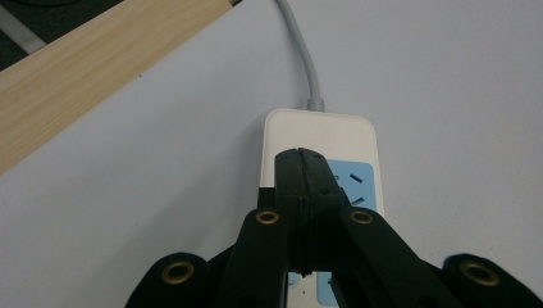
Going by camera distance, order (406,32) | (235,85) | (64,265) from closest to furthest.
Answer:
(64,265) < (235,85) < (406,32)

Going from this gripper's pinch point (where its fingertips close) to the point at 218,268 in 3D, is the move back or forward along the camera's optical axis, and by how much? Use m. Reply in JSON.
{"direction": "back", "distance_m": 0.050}

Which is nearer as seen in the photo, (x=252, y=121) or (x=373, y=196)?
(x=373, y=196)

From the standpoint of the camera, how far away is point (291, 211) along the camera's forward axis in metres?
0.079

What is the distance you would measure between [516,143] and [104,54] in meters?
0.344

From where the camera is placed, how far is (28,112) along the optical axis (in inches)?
8.14

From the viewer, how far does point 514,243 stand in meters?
0.185

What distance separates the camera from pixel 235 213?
6.86 inches

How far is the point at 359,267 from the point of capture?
2.38 inches

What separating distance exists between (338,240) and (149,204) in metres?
0.135

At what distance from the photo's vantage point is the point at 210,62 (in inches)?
8.61

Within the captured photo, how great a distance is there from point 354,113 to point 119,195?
6.78 inches

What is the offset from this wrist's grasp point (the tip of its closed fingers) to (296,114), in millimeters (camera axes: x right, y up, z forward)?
(6, 32, 60)

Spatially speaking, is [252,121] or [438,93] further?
[438,93]

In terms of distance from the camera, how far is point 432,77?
0.236 metres

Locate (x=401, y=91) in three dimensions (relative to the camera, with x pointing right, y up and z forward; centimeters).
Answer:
(10.6, 5.1, 22.6)

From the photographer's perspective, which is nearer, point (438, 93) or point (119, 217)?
point (119, 217)

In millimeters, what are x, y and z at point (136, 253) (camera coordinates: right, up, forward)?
(-78, -57, 160)

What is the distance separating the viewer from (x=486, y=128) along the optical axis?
220 mm

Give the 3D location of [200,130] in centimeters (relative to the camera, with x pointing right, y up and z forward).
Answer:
(-5.0, 1.7, 19.4)

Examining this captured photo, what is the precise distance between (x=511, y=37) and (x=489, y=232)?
0.199 meters

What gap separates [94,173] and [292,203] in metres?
0.153

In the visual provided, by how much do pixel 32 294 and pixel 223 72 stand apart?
0.178m

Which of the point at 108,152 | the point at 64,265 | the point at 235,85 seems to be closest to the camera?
the point at 64,265

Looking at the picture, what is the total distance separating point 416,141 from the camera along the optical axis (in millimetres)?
209

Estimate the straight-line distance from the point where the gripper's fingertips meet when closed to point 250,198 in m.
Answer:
0.072

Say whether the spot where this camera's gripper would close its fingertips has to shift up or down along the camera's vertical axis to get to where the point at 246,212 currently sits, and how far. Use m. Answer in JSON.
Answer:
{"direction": "down", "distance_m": 0.029}
